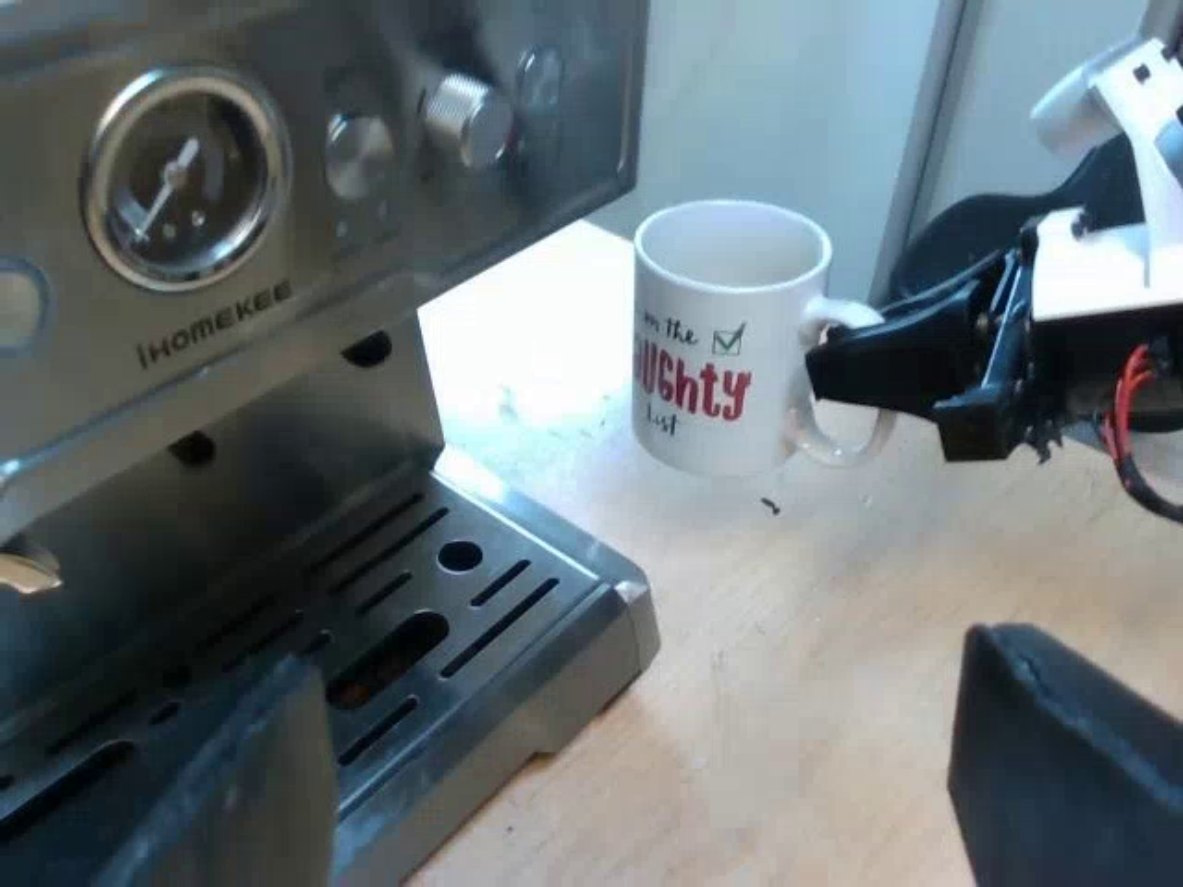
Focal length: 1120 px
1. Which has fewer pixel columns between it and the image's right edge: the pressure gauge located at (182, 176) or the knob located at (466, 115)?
The knob
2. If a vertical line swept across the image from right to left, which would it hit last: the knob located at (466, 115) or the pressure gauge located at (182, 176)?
The pressure gauge
